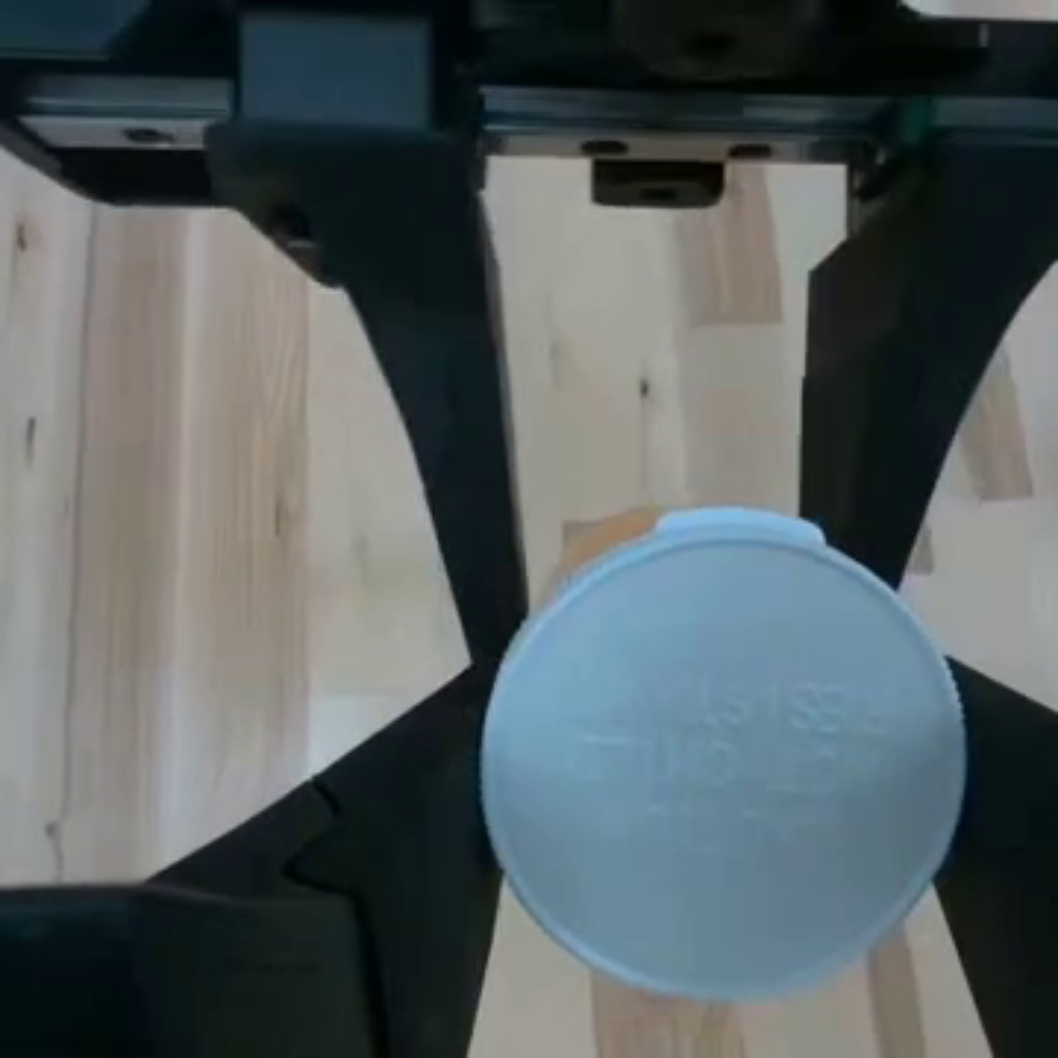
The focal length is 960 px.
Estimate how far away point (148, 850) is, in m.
0.300
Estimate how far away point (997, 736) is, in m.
0.084
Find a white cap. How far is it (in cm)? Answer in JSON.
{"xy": [730, 745], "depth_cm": 8.7}
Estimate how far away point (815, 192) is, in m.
0.380
